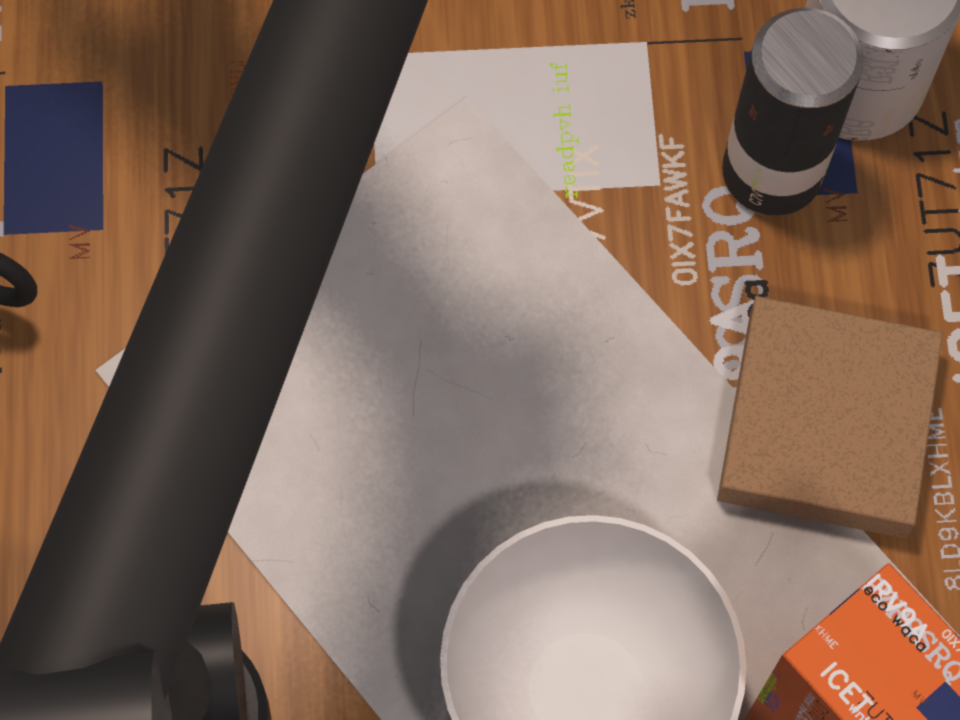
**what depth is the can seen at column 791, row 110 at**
1.109 meters.

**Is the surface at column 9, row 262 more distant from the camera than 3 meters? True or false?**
False.

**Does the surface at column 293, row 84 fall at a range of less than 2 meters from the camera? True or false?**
True.

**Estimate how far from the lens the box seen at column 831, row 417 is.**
1.159 meters.

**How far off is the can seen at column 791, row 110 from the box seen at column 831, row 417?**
0.157 meters.

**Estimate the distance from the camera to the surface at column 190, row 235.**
0.742 meters.

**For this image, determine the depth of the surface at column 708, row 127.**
1.243 meters.

